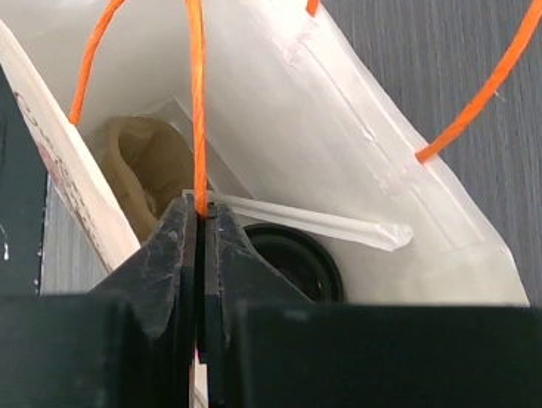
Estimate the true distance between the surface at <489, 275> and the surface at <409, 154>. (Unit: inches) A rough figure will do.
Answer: It comes to 2 inches.
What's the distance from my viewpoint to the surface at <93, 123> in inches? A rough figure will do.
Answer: It's about 15 inches away.
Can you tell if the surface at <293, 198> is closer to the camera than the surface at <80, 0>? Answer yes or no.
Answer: No
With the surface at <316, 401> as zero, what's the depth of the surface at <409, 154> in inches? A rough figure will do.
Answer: By about 8 inches.
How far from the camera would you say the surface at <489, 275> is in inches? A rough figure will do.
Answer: Looks like 9 inches.
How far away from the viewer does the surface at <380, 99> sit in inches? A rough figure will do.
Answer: About 9 inches.
